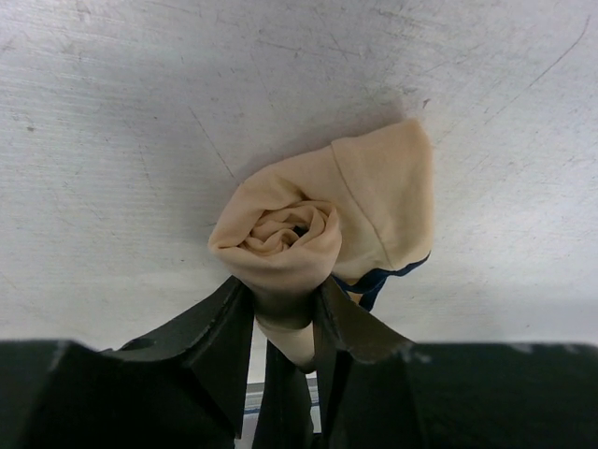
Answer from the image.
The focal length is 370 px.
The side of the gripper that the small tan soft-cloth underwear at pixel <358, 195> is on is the right.
